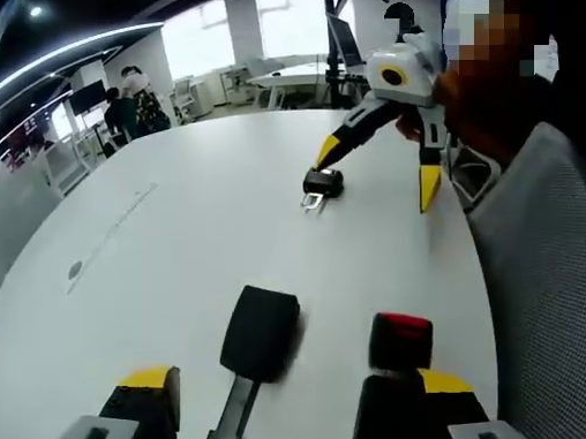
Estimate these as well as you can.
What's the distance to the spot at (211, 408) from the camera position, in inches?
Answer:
It's roughly 5.6in from the lens.
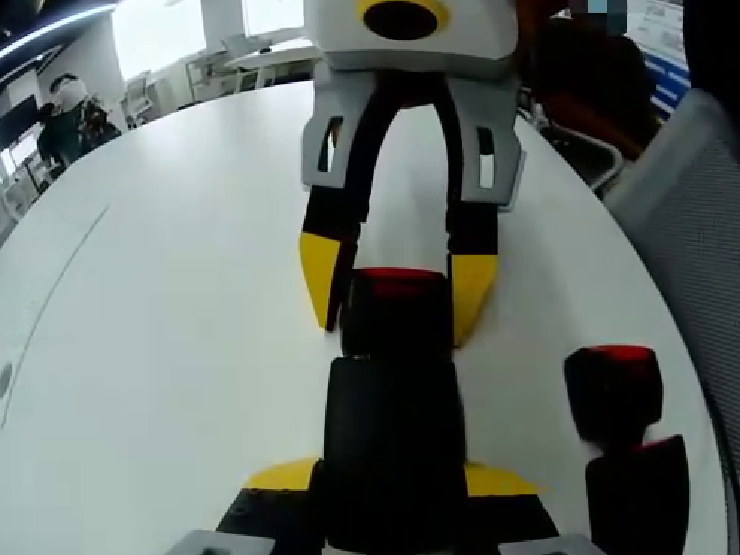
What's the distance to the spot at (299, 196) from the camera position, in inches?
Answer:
It's roughly 9.8in from the lens.
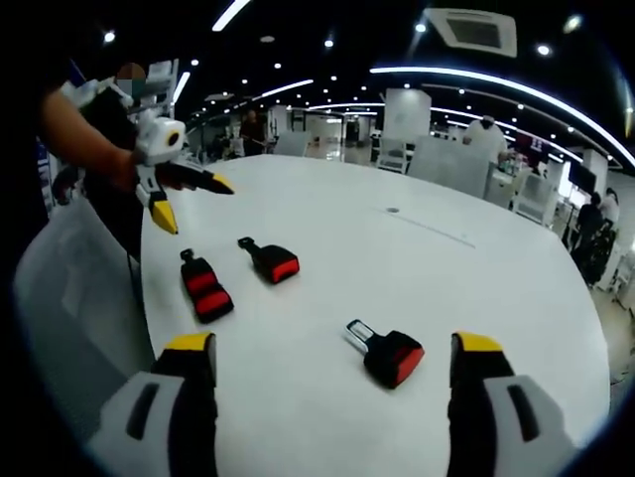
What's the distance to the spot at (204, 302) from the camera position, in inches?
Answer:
It's roughly 8.4in from the lens.
